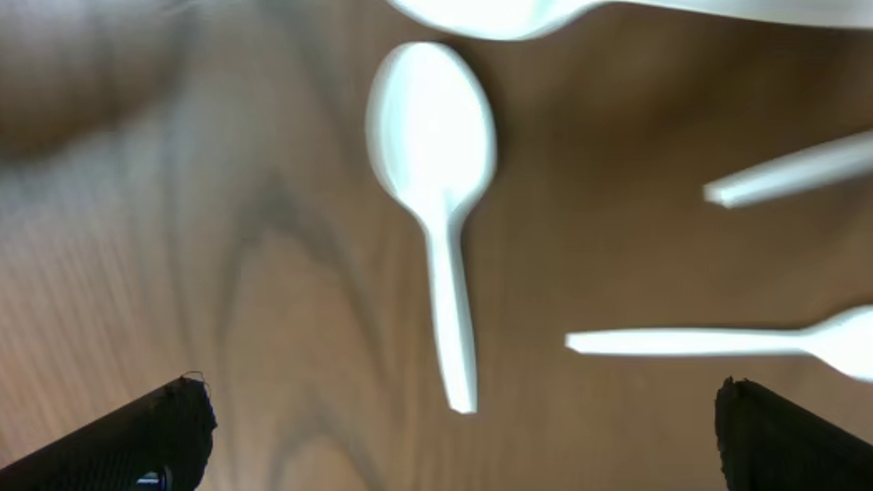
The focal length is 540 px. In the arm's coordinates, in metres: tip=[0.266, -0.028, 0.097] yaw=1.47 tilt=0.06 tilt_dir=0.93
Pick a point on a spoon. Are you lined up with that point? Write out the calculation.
Spoon: at (429, 128)
Spot straight below the gripper: (439, 170)
Gap right in the image ≈ -0.003 m
Gap up in the image ≈ 0.015 m
Image right, in the arm's axes = (cos(yaw), sin(yaw)) = (cos(1.47), sin(1.47)) = (0.101, 0.995)
Image up, in the arm's axes = (-sin(yaw), cos(yaw)) = (-0.995, 0.101)
Move = gap right × image right + gap up × image up = -0.003 × (0.101, 0.995) + 0.015 × (-0.995, 0.101) = (-0.015, -0.001) m
Target = tip + move = (0.266, -0.028) + (-0.015, -0.001) = (0.251, -0.029) m
Distance to move = √((-0.015)² + (-0.001)²) = 0.015 m
Lined up (within 0.02 m)? 0.015 < 0.02, so yes
